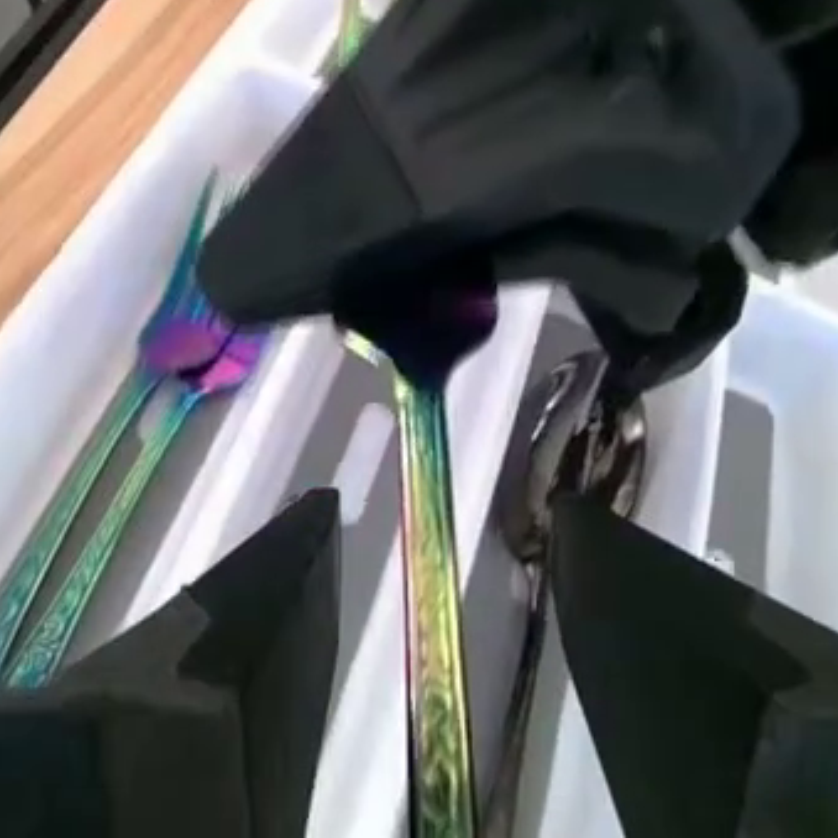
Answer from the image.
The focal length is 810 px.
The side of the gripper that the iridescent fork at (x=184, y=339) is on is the left.
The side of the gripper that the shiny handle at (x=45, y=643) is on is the left.
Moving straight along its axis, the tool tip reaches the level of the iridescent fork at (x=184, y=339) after 12.4 cm.
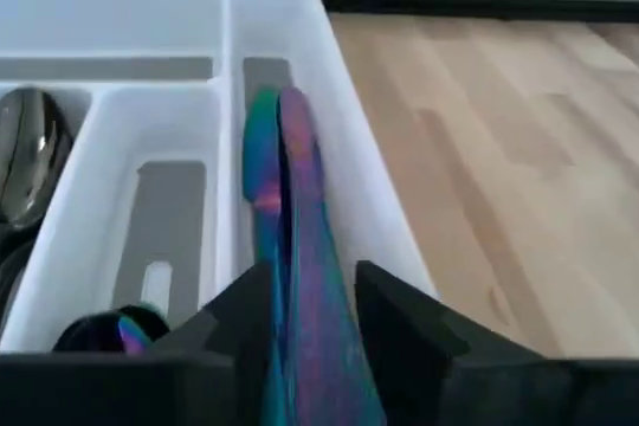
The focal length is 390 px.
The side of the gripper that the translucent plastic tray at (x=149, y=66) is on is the left.
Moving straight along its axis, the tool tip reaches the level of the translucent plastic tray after 19.0 cm.
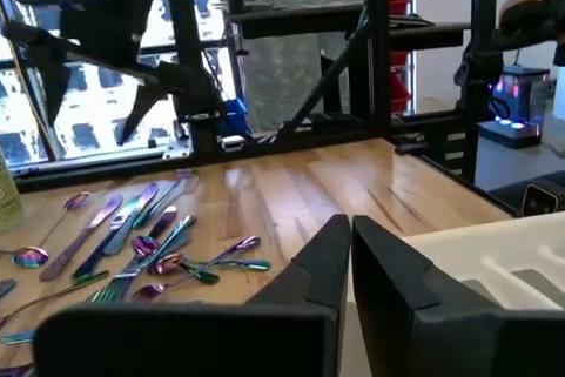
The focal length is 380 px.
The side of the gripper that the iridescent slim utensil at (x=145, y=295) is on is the left.
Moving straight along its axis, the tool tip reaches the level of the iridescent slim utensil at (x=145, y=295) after 21.4 cm.
